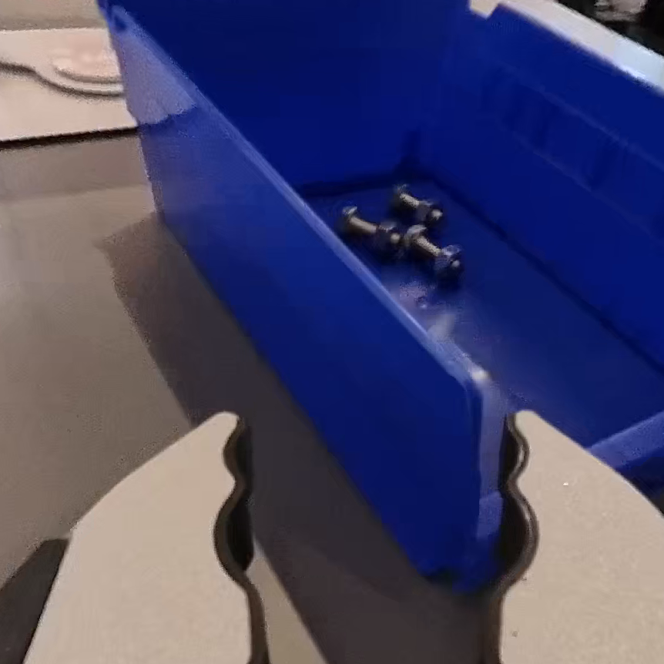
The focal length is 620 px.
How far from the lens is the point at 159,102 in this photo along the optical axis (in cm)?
28.2

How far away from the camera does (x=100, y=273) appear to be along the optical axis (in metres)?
0.327

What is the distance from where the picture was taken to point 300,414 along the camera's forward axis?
26.3cm

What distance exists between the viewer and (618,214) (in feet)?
1.066

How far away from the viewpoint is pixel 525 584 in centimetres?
7.6

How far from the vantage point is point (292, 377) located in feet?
0.842

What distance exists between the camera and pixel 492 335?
0.315 m

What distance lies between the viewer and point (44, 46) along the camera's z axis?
0.523 meters
